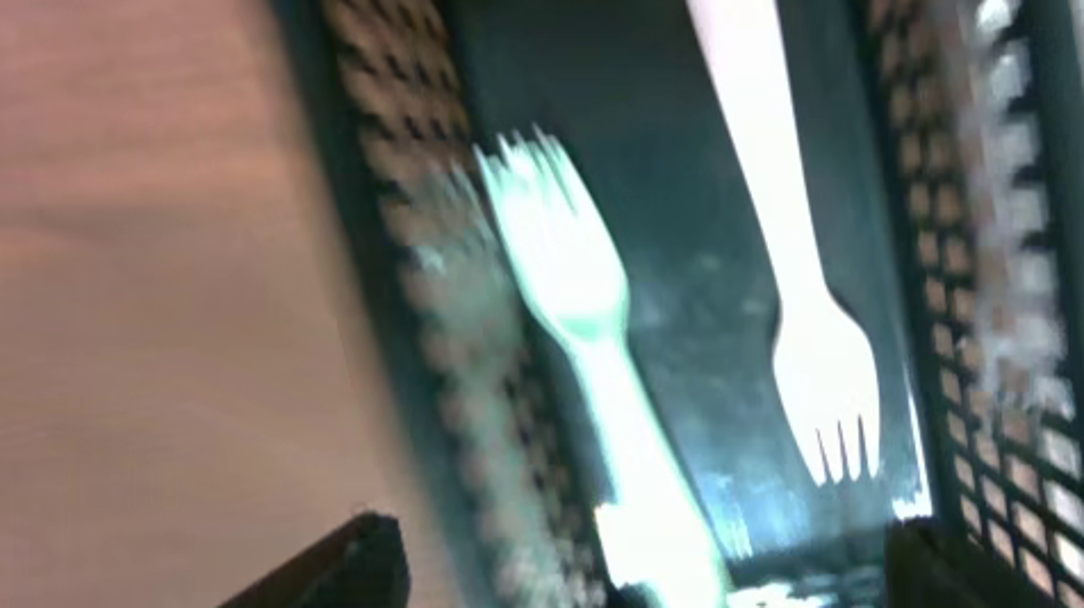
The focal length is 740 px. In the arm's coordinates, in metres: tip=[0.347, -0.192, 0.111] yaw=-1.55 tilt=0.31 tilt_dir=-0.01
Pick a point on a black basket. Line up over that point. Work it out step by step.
Black basket: pixel (984, 219)
Spot straight below the gripper: (627, 351)
Error right in the picture ≈ 0.075 m
Error up in the picture ≈ 0.040 m
Picture right, in the arm's axes = (cos(yaw), sin(yaw)) = (cos(-1.55), sin(-1.55)) = (0.021, -1.000)
Picture up, in the arm's axes = (-sin(yaw), cos(yaw)) = (1.000, 0.021)
Move = error right × picture right + error up × picture up = 0.075 × (0.021, -1.000) + 0.040 × (1.000, 0.021) = (0.042, -0.074) m
Goal = tip + move = (0.347, -0.192) + (0.042, -0.074) = (0.389, -0.266) m
Length of the move = √(0.042² + (-0.074)²) = 0.085 m
Lined up already (within 0.02 m)? 0.085 ≥ 0.02, so no
